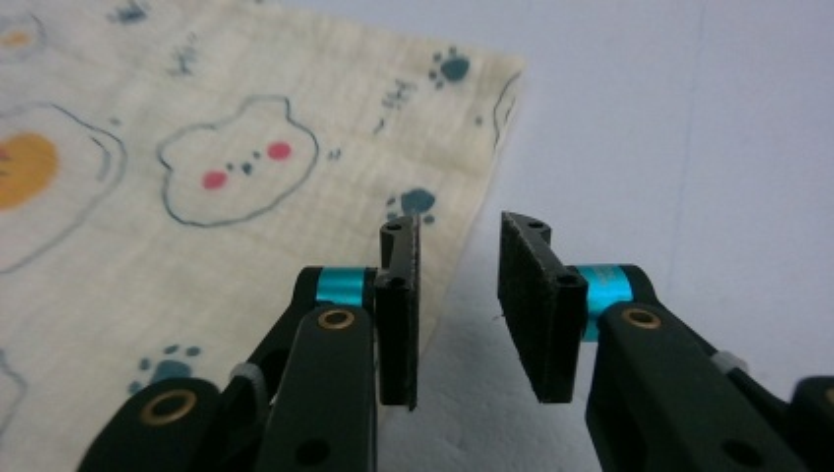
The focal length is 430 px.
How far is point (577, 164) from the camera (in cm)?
14.4
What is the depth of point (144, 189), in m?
0.140
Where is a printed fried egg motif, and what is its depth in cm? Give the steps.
Location: (238, 162)
Edges: (164, 199), (310, 130)
Apparent size = sqrt((310 - 164)^2 + (199 - 130)^2) = 161 px
Physical size: about 5.3 cm
Depth = focal length * physical size / apparent size = 430 * 5.3 / 161 = 14.2 cm
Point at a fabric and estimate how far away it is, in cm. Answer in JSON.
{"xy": [227, 130], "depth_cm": 15.3}
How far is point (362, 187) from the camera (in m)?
0.140
